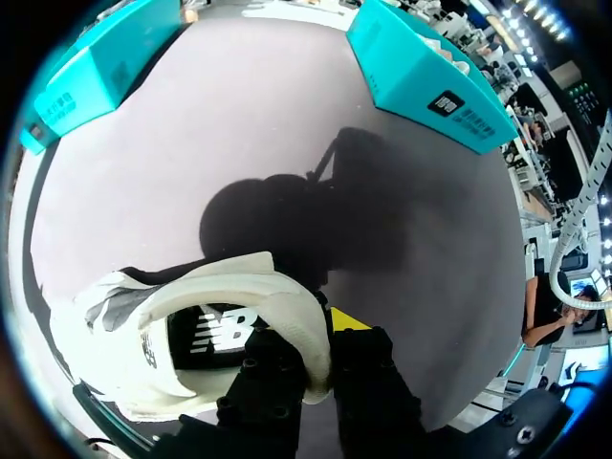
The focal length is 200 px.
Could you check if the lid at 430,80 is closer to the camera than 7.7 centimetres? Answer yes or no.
No
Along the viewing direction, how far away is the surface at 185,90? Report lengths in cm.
~17.4 centimetres
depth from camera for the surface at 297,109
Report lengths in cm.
~21.9 centimetres
